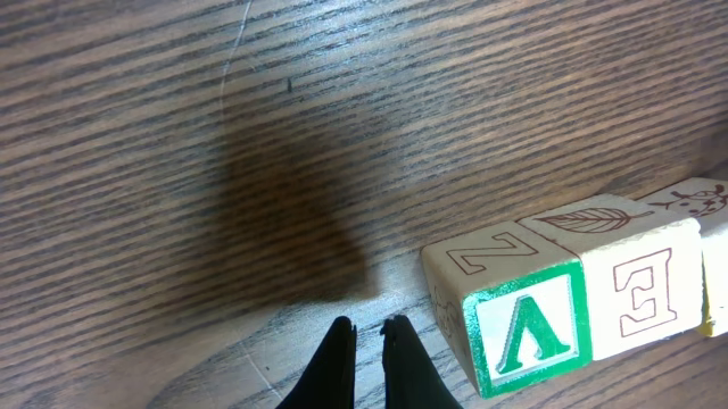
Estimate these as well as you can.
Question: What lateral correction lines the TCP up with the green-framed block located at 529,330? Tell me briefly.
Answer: Around 1.5 in right.

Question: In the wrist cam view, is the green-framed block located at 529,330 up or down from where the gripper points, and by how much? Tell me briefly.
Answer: Go 0.4 in up.

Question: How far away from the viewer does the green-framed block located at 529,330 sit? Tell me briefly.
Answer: It's about 3.3 in away.

